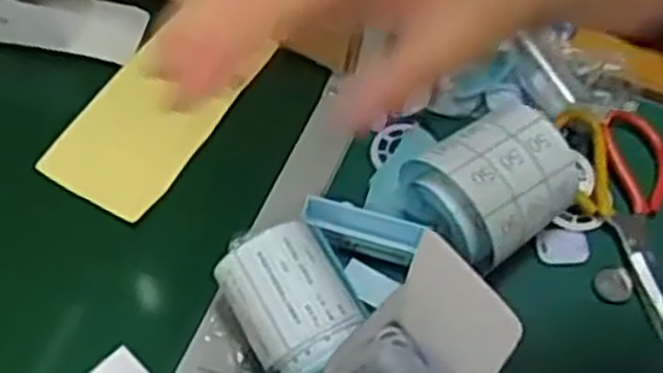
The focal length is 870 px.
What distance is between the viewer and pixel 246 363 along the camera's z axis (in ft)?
2.079

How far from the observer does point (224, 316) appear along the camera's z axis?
0.648m

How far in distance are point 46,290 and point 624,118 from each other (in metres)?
0.512

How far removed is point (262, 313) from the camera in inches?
23.28

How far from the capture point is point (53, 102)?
0.773m

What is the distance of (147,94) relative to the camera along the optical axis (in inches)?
25.39

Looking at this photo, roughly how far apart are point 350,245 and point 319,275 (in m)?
0.085

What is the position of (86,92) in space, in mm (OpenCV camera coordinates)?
(-222, -85, 778)

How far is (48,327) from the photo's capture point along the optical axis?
0.750 metres

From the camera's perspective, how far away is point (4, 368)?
73.9 cm

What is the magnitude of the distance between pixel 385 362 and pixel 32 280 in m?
0.382

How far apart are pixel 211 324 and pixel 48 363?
0.193 metres

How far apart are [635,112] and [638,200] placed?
7.6cm

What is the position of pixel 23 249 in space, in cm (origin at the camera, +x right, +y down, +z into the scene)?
(-27.2, 5.5, 74.6)

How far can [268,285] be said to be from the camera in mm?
593

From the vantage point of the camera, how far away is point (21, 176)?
2.486 feet

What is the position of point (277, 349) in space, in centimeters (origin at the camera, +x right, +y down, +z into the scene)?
(-3.7, 11.1, 58.6)

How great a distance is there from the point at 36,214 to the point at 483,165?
1.275 feet
